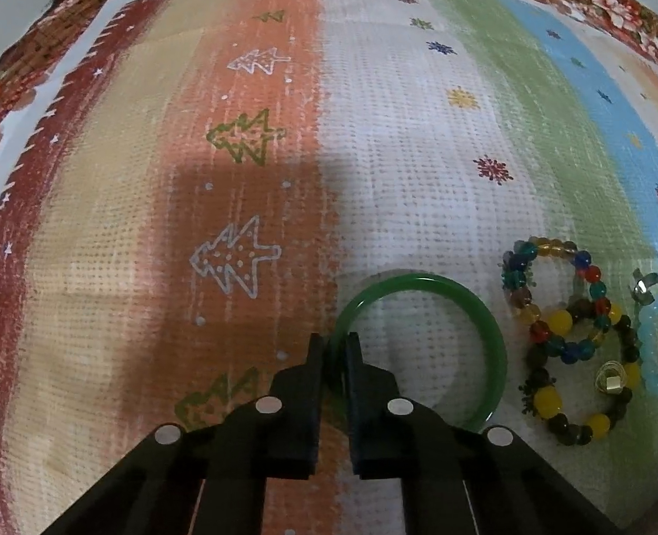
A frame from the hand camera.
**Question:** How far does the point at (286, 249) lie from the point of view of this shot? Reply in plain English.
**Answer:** The camera is separated from the point at (286, 249) by 5.4 inches.

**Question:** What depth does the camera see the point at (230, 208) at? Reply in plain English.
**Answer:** The depth of the point at (230, 208) is 5.7 inches.

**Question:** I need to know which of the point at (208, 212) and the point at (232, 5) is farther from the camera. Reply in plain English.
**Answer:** Of the point at (208, 212) and the point at (232, 5), the one farther from the camera is the point at (232, 5).

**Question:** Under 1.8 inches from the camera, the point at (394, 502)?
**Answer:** no

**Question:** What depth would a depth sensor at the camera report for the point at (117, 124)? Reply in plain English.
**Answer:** From the lens, the point at (117, 124) is about 6.7 inches away.

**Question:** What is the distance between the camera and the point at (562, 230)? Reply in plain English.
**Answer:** The range from the camera to the point at (562, 230) is 5.7 inches.

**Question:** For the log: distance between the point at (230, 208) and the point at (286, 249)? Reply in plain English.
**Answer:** The point at (286, 249) lies at a distance from the point at (230, 208) of about 1.4 inches.

